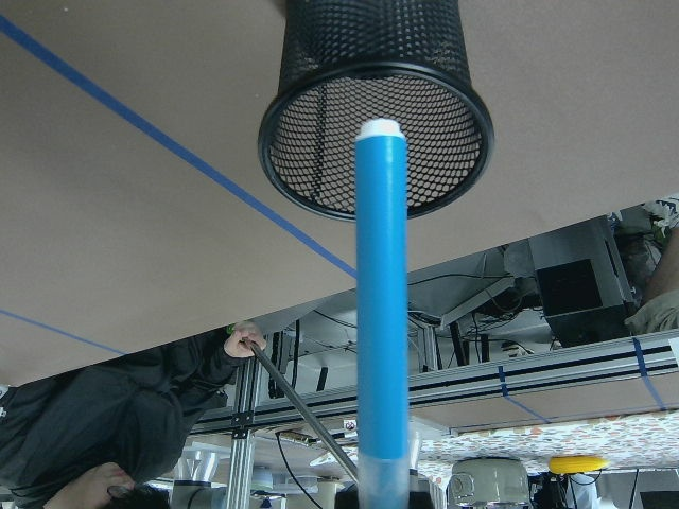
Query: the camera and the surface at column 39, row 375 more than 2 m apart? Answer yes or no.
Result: No
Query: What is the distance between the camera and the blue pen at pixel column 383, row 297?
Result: 0.119 m
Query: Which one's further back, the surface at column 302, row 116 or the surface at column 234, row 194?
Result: The surface at column 234, row 194
